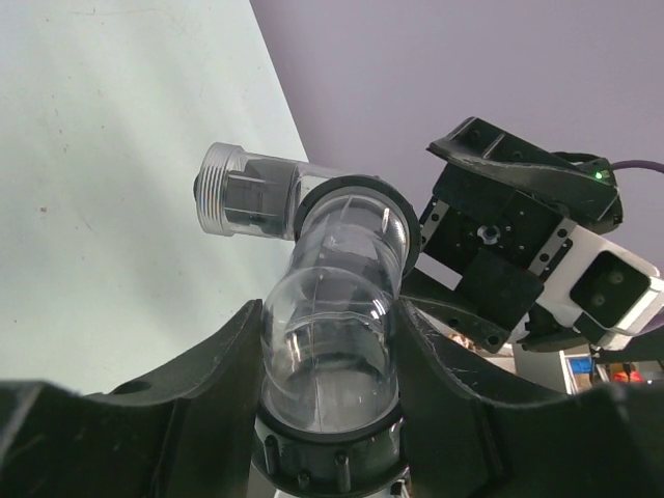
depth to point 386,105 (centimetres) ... 78.8
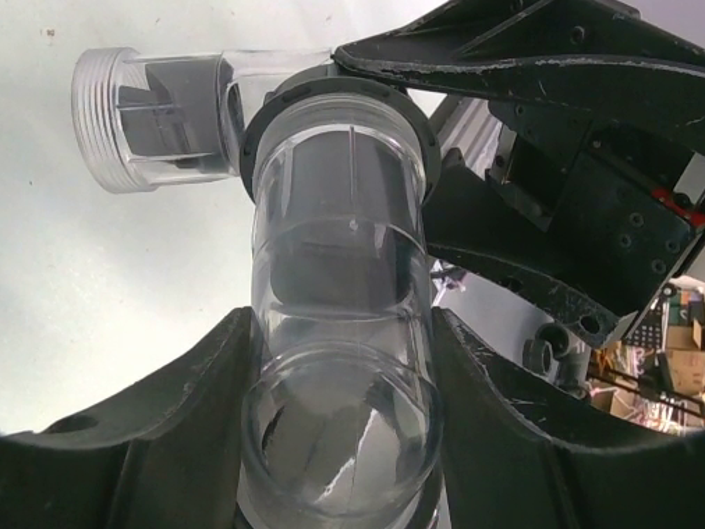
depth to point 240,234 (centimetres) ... 40.3
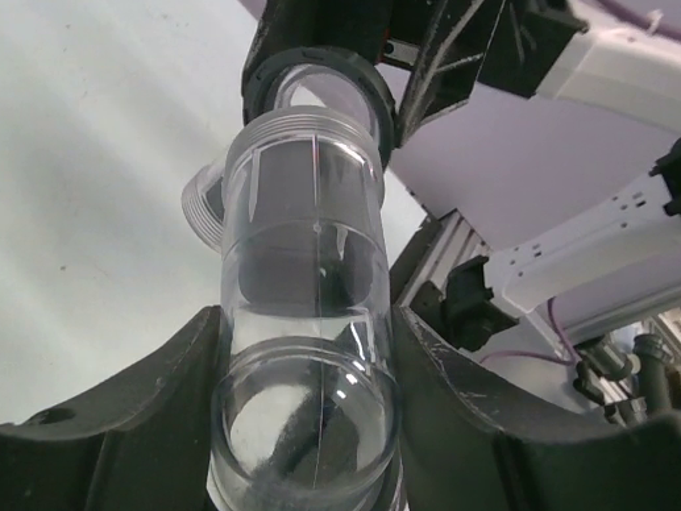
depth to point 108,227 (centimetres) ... 48.0
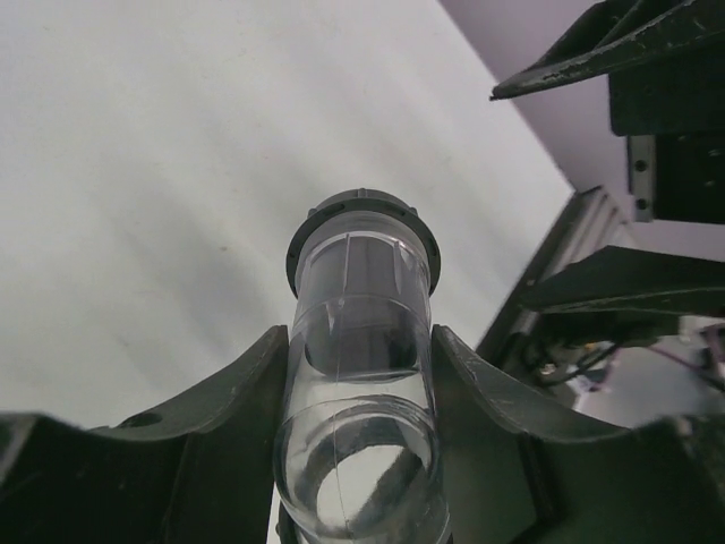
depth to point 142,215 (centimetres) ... 33.7
